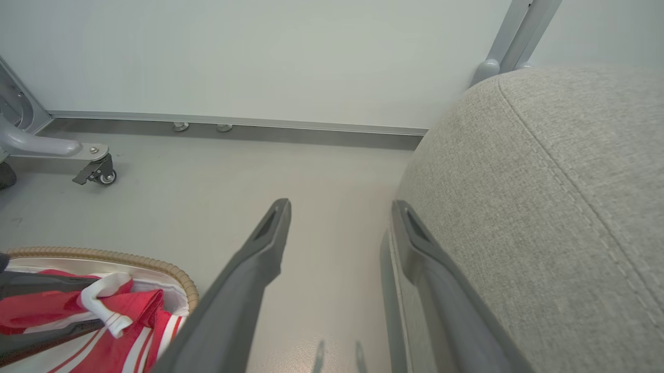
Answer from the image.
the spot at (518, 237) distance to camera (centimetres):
14.0
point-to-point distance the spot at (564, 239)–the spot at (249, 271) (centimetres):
14.7
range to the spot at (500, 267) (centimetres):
14.4
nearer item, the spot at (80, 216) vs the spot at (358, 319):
spot at (358, 319)
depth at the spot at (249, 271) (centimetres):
7.4
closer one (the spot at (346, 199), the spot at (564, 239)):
spot at (564, 239)
